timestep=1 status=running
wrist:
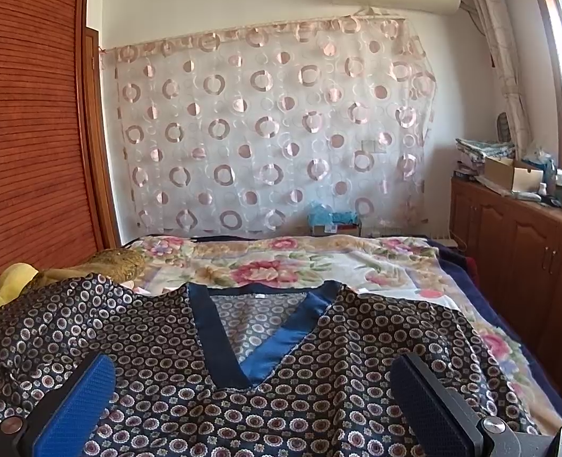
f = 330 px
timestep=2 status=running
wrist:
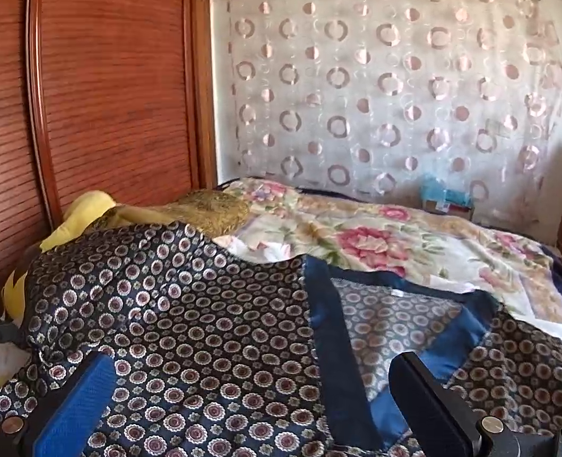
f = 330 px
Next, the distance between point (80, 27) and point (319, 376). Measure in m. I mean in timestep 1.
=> 1.613 m
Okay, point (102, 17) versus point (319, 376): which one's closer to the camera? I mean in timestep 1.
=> point (319, 376)
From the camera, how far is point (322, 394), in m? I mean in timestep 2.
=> 0.228 m
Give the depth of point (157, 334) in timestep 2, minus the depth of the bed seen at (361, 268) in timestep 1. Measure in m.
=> -0.948 m
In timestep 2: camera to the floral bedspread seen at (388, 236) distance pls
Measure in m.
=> 1.132 m
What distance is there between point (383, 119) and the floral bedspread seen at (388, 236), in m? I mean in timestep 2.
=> 1.021 m
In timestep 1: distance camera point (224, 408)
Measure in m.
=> 0.254 m
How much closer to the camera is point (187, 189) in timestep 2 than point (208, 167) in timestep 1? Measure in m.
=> 0.828 m
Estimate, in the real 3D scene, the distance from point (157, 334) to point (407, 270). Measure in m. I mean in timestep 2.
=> 0.815 m
